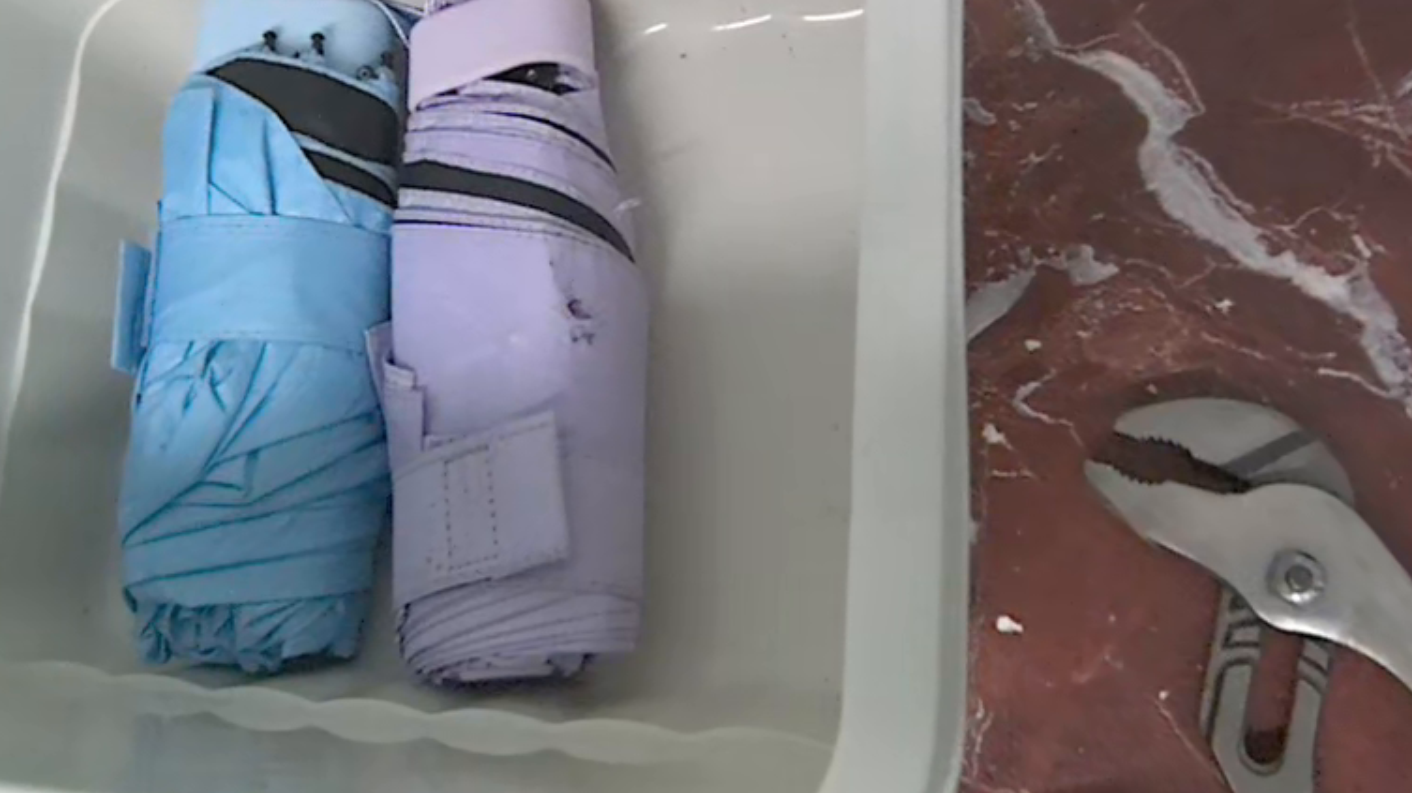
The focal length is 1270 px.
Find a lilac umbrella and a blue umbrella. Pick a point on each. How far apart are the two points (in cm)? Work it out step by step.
Lilac umbrella: at (518, 344), depth: about 29.5 cm
Blue umbrella: at (257, 344), depth: about 31.4 cm
Difference across the image: about 6.8 cm
Depth difference = 31.4 - 29.5 = 1.9 cm
Straight-line distance = sqrt(difference across the image^2 + depth difference^2) = sqrt(6.8^2 + 1.9^2) = 7.1 cm
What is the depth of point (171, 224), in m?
0.33
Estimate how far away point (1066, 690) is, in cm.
28.0
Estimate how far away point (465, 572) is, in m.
0.28
